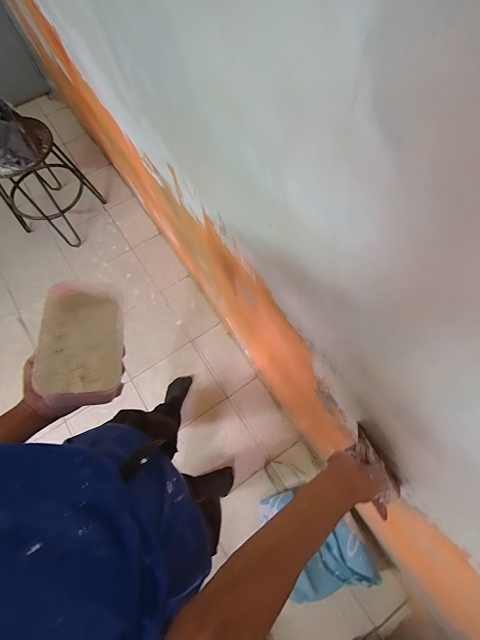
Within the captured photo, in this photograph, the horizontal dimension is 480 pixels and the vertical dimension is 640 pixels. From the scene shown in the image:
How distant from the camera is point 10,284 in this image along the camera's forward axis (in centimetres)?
167.6

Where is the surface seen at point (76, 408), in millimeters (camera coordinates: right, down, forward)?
(-252, 136, 503)

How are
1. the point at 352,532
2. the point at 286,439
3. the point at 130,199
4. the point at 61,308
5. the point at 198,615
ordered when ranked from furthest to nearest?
the point at 130,199, the point at 286,439, the point at 352,532, the point at 61,308, the point at 198,615

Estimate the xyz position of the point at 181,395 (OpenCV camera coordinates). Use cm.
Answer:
(-24.6, 32.5, 138.5)

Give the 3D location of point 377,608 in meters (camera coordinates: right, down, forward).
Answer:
(0.471, 0.984, 1.085)

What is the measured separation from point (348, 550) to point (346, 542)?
41 millimetres

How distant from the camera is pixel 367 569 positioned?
42.25 inches

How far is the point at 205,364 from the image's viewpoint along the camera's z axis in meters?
1.44

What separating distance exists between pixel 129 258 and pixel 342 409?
1.39 meters

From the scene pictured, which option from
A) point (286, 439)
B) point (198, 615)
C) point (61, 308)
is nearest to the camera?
point (198, 615)

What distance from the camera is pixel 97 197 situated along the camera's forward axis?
1.74 meters

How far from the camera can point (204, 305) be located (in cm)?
154.1

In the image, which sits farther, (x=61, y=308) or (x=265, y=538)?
(x=61, y=308)

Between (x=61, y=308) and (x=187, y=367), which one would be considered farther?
(x=187, y=367)

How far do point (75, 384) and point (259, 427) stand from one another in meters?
0.97

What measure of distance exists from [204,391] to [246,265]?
0.90 metres

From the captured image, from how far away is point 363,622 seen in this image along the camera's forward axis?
108.6 cm

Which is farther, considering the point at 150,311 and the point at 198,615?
the point at 150,311

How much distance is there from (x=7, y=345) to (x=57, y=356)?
50.65 inches

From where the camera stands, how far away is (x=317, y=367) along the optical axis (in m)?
0.61

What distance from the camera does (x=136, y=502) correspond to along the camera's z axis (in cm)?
42.0

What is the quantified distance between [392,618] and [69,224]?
208.9 cm

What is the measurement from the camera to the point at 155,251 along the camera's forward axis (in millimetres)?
1708
